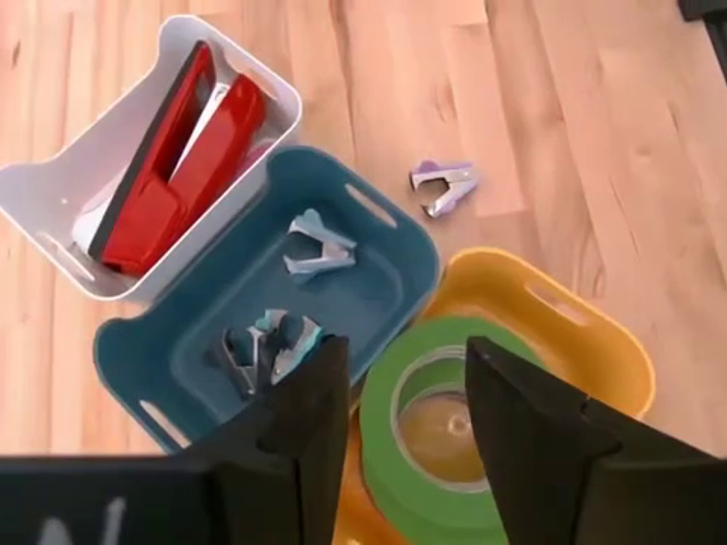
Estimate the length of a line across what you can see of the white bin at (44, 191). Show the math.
Real size ≈ 19.9 cm
Edges: (51, 259), (252, 58)
Size in the image = √((252 - 51)² + (259 - 58)²) = 284 px
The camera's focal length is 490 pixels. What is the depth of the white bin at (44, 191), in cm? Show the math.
Distance from the camera = focal length · real size / size in the image = 490 · 19.9 / 284 = 34.3 cm
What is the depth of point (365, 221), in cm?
35.8
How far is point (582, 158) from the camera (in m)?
0.418
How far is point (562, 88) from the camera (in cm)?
43.6
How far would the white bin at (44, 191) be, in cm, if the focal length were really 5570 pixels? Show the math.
Distance from the camera = focal length · real size / size in the image = 5570 · 19.9 / 284 = 390.3 cm
